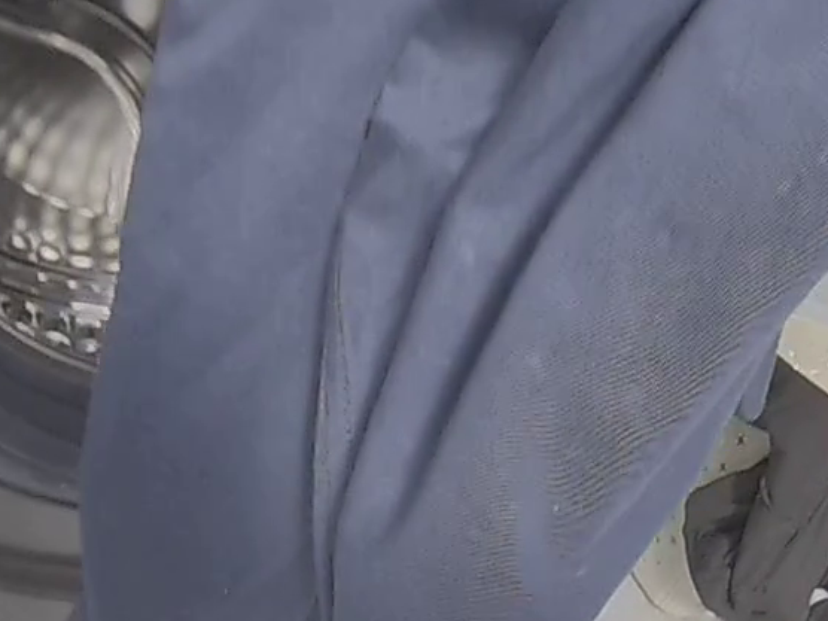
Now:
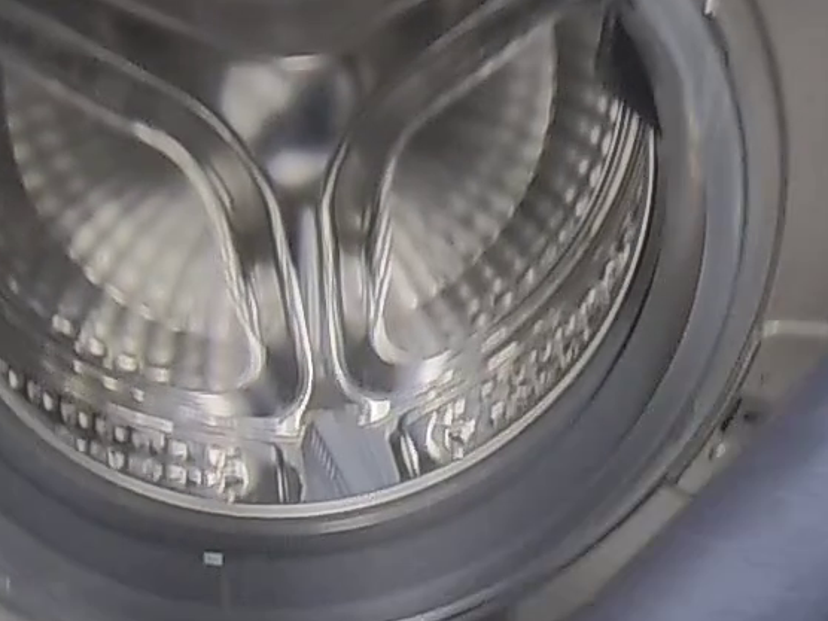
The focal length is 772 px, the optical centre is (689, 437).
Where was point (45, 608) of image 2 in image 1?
[59, 486]
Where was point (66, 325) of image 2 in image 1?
[0, 230]
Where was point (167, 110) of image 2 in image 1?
[75, 18]
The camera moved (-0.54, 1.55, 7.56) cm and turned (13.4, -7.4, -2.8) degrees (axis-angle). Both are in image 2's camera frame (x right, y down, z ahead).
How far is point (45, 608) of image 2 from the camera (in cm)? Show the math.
Same point in image 1: (59, 486)
Lens distortion: too large to triangulate
Depth ≈ 23.3 cm
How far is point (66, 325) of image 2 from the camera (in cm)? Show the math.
Same point in image 1: (0, 230)
Lens distortion: too large to triangulate
Depth ≈ 41.4 cm
